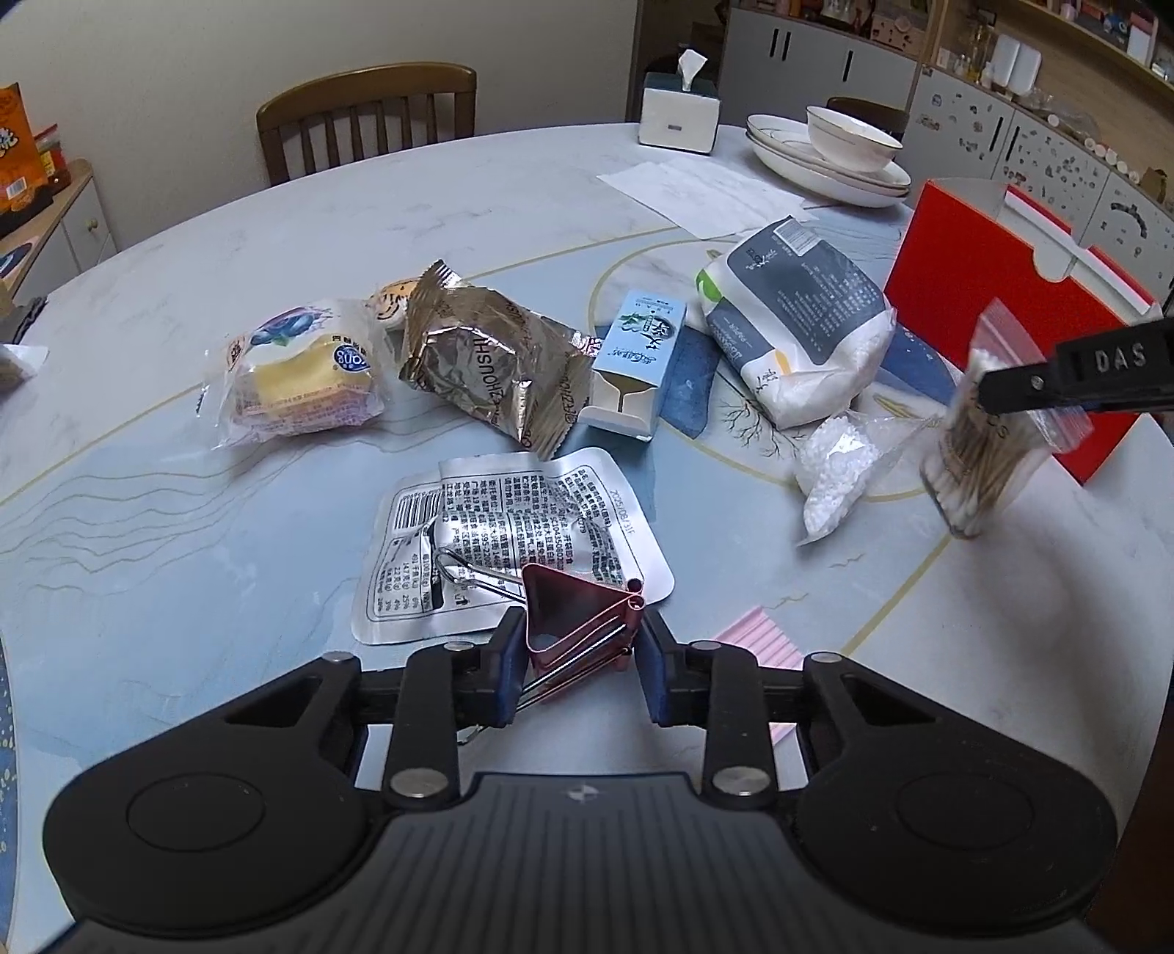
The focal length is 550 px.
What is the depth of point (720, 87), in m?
2.121
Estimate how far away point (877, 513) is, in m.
0.229
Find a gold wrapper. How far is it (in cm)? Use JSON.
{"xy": [515, 369], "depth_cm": 21.5}
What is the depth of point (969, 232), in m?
0.260
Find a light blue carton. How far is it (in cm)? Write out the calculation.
Pixel: (633, 362)
Edge pixels: (599, 353), (669, 373)
Size in pixels = sqrt((669 - 599)^2 + (373 - 353)^2) = 73 px
Real size ≈ 3.1 cm
Distance = focal length * real size / size in pixels = 550 * 3.1 / 73 = 23.4 cm
